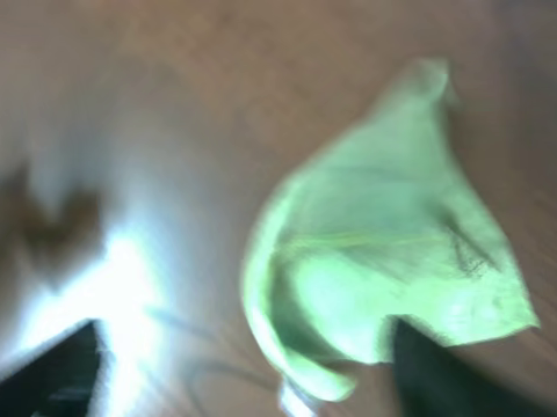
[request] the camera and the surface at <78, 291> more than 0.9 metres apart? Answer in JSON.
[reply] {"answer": false}
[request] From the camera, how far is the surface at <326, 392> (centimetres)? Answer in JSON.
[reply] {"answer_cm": 37.5}
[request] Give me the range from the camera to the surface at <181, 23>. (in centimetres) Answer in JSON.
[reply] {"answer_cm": 36.5}
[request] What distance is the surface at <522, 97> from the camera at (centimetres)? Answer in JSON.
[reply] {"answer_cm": 38.2}
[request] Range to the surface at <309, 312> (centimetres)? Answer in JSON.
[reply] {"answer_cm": 37.4}
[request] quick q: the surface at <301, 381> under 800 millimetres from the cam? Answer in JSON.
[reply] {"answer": true}
